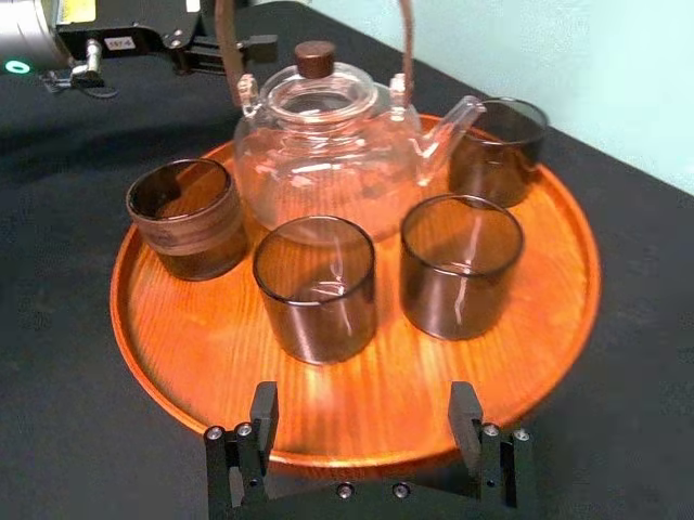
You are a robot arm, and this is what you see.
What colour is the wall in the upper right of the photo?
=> Pale blue-green
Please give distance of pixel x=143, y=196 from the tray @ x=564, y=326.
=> 28.1 centimetres.
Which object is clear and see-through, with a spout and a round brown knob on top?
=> It is a glass teapot.
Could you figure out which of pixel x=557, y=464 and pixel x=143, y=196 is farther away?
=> Pixel x=143, y=196.
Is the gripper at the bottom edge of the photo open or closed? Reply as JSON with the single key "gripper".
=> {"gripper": "open"}
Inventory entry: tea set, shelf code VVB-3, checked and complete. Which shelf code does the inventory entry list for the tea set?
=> The tea set's shelf code is VVB-3.
